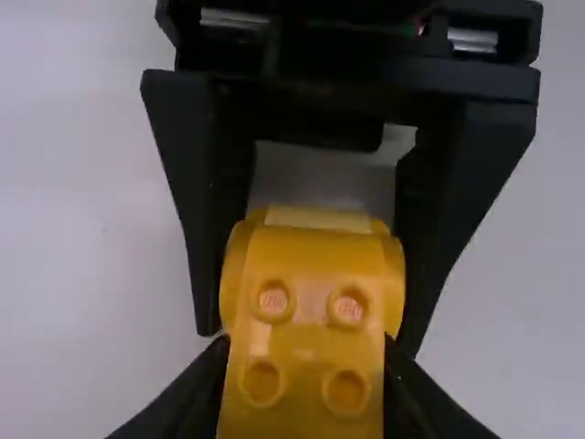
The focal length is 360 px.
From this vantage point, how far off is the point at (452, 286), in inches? It's 5.6 in away.
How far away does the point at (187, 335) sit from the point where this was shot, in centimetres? The point at (187, 335) sits about 13.1 cm away.
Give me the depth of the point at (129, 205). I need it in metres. 0.150 m, roughly.
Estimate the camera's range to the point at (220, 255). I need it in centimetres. Around 11.2 cm.
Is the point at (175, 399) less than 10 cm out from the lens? Yes.
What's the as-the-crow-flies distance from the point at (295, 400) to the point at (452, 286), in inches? The distance is about 3.5 in.
